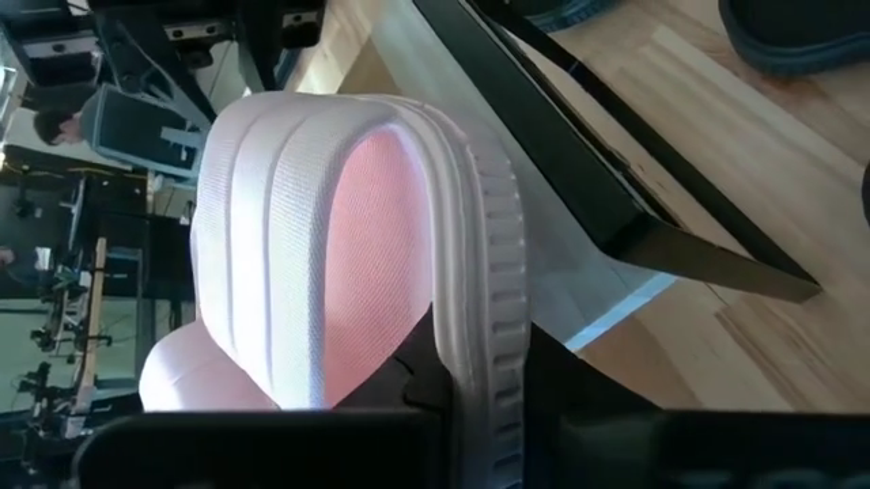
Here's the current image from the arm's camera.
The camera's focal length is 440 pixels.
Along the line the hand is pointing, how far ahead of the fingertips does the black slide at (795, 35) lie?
11.2 centimetres

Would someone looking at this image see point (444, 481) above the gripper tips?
no

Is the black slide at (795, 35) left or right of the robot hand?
right

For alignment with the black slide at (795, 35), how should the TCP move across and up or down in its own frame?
right by 14.4 centimetres, up by 7.8 centimetres

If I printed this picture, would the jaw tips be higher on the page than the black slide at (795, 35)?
no

